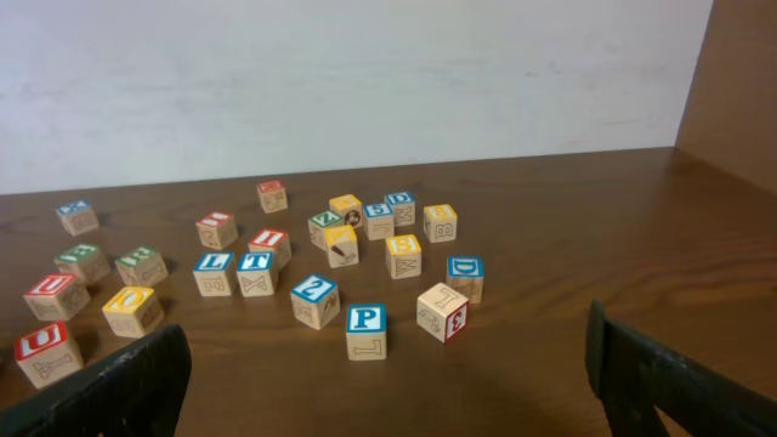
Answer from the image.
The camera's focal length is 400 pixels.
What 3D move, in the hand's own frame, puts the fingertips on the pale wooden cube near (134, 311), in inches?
8.0 inches left, 5.1 inches down and 7.1 inches forward
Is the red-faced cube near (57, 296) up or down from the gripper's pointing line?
Down
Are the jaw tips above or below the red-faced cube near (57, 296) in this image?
Below
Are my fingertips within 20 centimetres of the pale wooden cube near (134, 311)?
No
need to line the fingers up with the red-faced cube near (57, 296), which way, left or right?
Left
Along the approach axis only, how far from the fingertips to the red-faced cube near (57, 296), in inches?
8.1 inches
